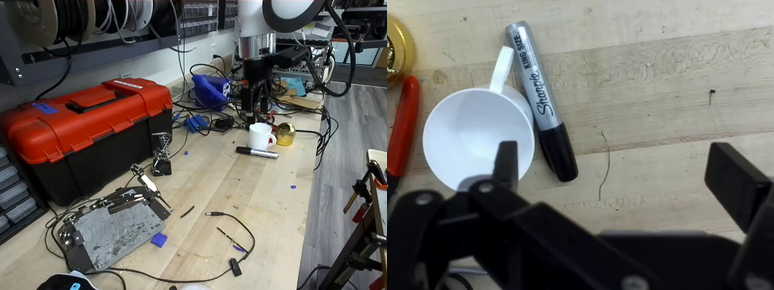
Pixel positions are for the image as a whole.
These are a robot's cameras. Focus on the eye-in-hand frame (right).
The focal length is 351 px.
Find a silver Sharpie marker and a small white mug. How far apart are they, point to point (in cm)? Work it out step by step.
Silver Sharpie marker: at (538, 89), depth ≈ 28.4 cm
Small white mug: at (468, 122), depth ≈ 29.7 cm
Difference in the image plane ≈ 6.5 cm
Depth difference = 29.7 - 28.4 = 1.3 cm
Total distance = √(difference in the image plane² + depth difference²) = √(6.5² + 1.3²) = 6.6 cm
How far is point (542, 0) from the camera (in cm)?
29.1
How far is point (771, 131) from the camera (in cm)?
31.3
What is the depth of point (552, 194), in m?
0.323
